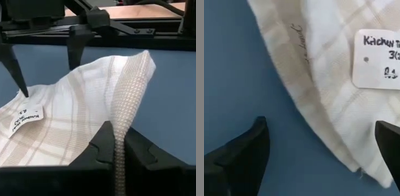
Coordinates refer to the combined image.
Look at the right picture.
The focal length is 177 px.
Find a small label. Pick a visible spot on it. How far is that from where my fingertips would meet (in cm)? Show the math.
Where the fingertips would meet: at (322, 130), depth ≈ 11.0 cm
Small label: at (381, 59), depth ≈ 11.6 cm
Forward = object depth − fingertip depth = 11.6 − 11.0 = 0.6 cm
Right of the fingertips ≈ 3.9 cm
Down from the fingertips ≈ -4.6 cm
Total distance = √(forward² + right² + down²) = √(0.6² + 3.9² + (-4.6)²) = 6.1 cm
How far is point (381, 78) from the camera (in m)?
0.12
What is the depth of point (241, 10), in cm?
10.5
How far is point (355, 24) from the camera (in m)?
0.11
